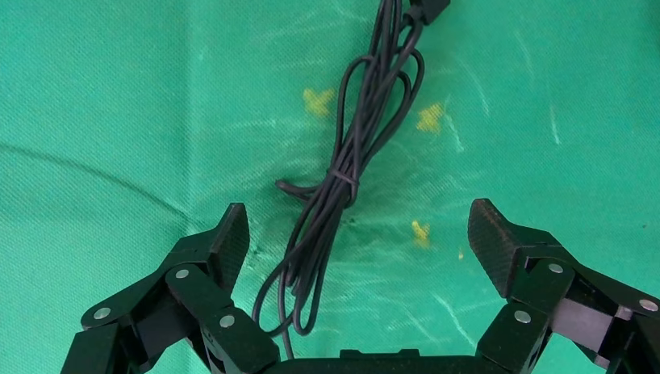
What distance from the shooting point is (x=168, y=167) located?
6.68 inches

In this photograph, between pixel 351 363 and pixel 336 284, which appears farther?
pixel 336 284

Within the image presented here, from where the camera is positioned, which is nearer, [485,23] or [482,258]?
[482,258]

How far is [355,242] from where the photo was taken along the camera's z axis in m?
0.186

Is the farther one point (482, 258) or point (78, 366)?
point (482, 258)

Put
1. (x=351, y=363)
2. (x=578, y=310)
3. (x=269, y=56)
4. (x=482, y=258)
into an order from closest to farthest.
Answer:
1. (x=351, y=363)
2. (x=578, y=310)
3. (x=482, y=258)
4. (x=269, y=56)

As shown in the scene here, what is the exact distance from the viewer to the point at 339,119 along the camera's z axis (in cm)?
17.4

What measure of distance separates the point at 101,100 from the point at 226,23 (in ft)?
0.219

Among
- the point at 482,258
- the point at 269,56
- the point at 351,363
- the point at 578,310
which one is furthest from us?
the point at 269,56

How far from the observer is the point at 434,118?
0.182 meters

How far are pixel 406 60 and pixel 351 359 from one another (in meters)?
0.137

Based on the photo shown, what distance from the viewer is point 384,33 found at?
6.52 inches

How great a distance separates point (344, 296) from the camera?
7.51 inches

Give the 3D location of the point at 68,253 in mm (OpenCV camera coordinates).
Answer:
(-125, 32, 168)

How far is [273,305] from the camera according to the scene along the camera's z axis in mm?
184

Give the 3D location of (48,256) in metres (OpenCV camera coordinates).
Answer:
(-0.134, 0.033, 0.167)

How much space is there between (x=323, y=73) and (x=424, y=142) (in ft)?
0.206

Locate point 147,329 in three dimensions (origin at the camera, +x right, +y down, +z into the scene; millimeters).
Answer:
(-48, 38, 92)

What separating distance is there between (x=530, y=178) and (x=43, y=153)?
0.244 meters

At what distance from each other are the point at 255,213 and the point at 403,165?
0.263 ft

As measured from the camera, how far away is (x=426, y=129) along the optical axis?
18.2cm

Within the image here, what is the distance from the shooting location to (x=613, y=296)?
0.090 metres

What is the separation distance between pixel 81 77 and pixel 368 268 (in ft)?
0.541
